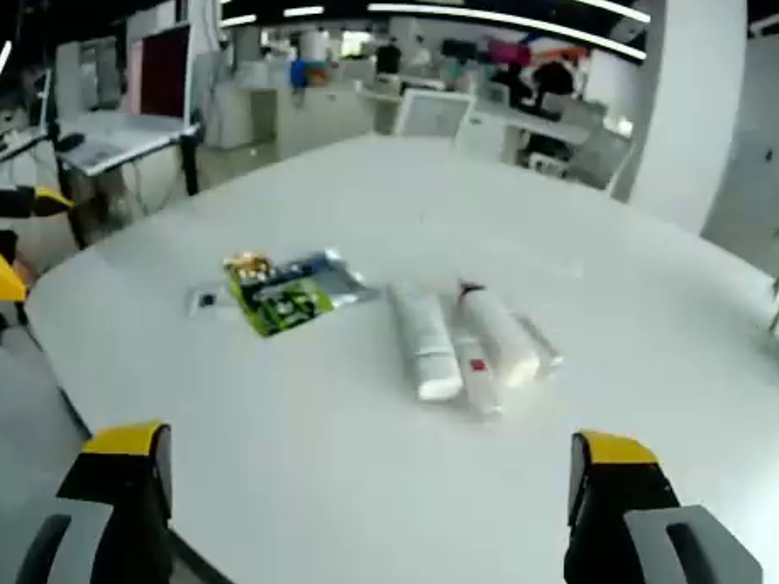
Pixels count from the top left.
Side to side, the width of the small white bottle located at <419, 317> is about five centimetres.
